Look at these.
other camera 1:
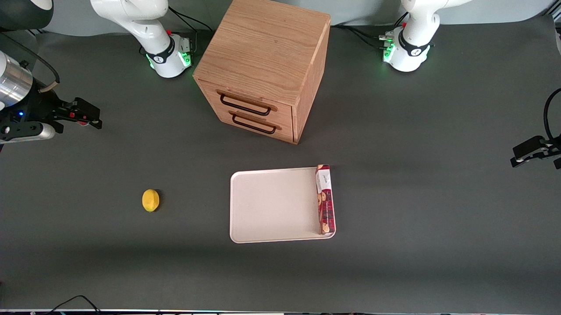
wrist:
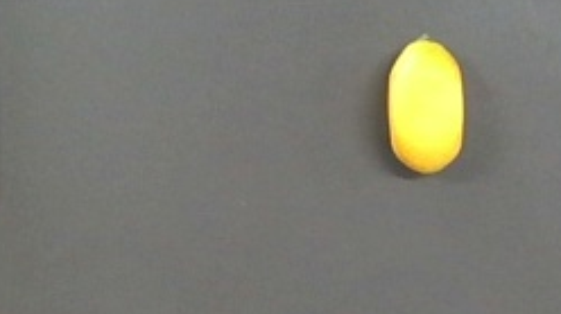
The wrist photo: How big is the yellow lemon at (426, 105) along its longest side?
approx. 0.087 meters
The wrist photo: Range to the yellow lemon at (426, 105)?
approx. 0.542 meters
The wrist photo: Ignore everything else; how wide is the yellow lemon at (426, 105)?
approx. 0.052 meters
